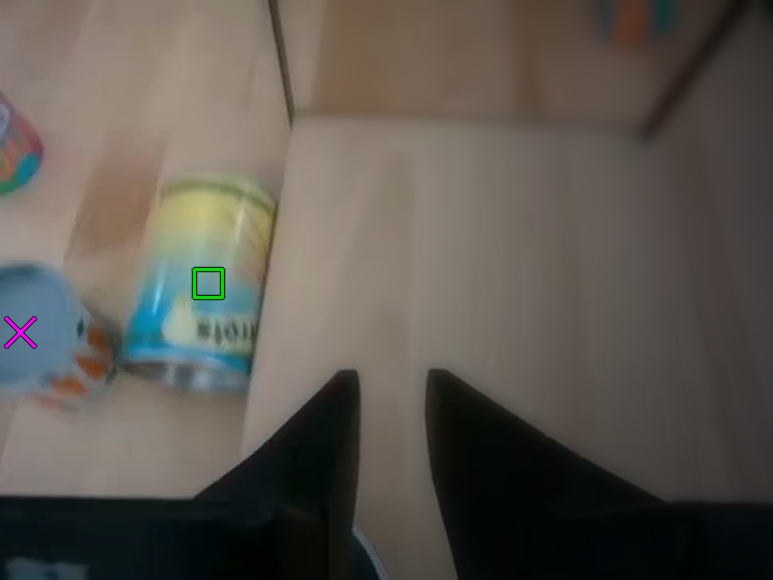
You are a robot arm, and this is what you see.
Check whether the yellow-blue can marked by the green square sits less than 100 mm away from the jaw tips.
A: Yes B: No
B
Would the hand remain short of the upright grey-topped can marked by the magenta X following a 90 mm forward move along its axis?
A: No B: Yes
B
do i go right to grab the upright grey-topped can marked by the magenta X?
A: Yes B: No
B
